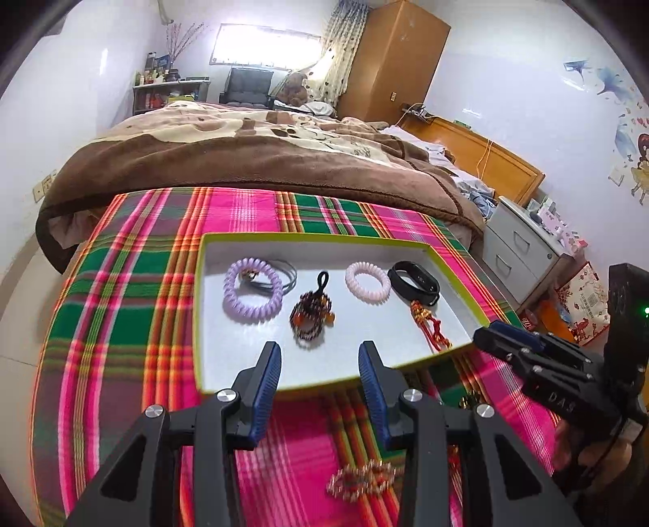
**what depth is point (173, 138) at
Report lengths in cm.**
56.8 cm.

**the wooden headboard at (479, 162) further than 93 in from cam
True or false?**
False.

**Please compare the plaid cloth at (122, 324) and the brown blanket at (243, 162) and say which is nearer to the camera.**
The plaid cloth.

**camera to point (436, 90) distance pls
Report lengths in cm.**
160.9 cm.

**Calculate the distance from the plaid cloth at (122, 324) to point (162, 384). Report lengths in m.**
0.066 m.

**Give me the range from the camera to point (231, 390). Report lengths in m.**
0.078 m.

